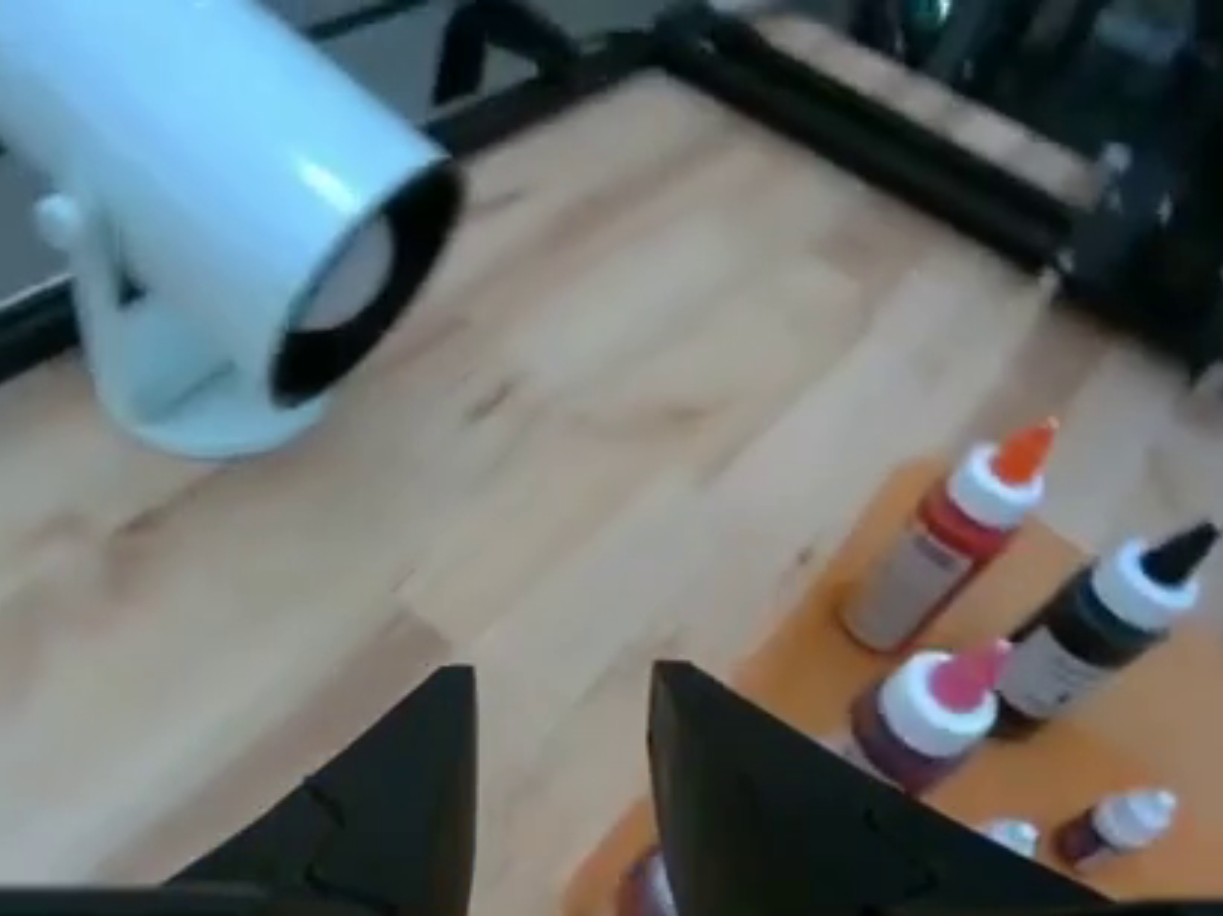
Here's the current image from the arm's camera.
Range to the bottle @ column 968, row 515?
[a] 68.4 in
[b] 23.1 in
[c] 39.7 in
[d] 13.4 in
[d]
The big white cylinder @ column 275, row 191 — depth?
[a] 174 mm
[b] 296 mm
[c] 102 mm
[b]
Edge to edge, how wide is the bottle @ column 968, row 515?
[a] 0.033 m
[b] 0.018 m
[a]
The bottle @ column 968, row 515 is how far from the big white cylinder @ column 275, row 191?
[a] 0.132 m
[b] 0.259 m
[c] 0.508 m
[b]
